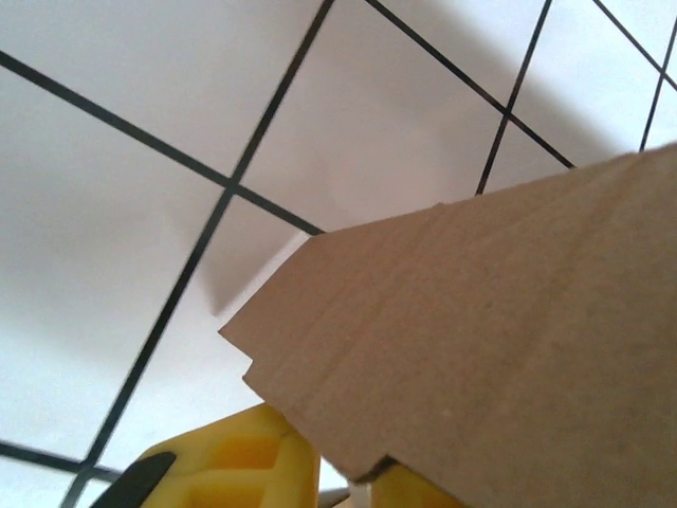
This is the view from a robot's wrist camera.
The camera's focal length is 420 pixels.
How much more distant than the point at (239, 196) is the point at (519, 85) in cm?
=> 6
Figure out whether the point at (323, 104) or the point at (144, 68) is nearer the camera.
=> point at (144, 68)
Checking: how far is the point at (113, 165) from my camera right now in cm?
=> 13
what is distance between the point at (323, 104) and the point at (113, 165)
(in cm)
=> 8
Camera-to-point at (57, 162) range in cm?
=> 13
